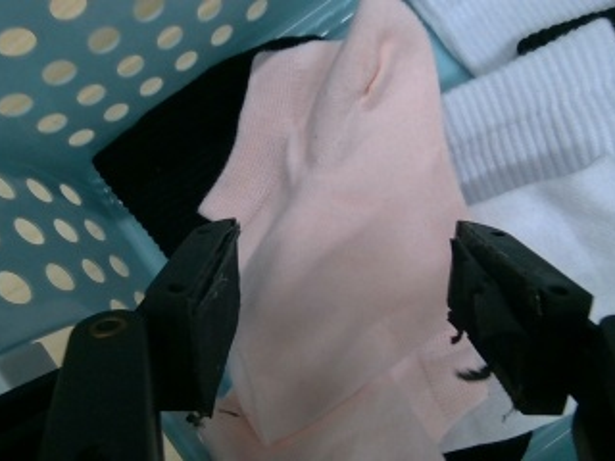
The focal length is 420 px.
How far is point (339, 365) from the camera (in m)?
0.12
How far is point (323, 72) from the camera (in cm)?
13.9
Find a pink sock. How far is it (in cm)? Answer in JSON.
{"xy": [335, 187], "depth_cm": 12.6}
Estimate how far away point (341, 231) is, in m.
0.12
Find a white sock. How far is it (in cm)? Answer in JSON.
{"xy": [481, 27], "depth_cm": 15.6}
